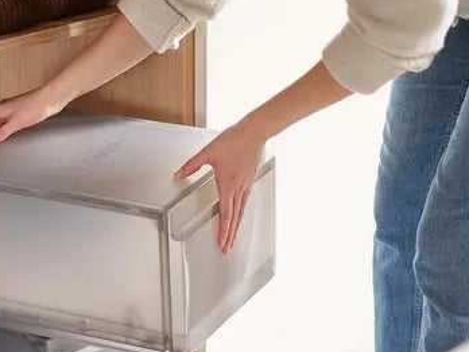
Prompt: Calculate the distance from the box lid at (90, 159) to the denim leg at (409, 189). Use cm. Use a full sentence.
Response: The box lid at (90, 159) and the denim leg at (409, 189) sit about 43 cm from each other.

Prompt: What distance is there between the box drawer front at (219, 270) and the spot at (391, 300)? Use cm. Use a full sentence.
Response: A straight line from the box drawer front at (219, 270) to the spot at (391, 300) would be 24 cm long.

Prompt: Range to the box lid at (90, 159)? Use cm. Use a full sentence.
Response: From the lens, the box lid at (90, 159) is about 285 cm away.

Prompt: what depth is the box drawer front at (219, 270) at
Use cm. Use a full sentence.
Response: Seen from the camera, the box drawer front at (219, 270) lies at a depth of 285 cm.

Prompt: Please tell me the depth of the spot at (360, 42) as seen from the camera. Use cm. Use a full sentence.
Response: Looking through the camera, the spot at (360, 42) is about 246 cm away.

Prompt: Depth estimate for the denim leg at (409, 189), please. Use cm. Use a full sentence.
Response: Along the camera's viewing axis, the denim leg at (409, 189) is 283 cm out.

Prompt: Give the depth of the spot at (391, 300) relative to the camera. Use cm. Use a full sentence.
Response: From the lens, the spot at (391, 300) is about 290 cm away.

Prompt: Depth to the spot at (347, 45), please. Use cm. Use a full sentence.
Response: The camera sees the spot at (347, 45) at a depth of 247 cm.

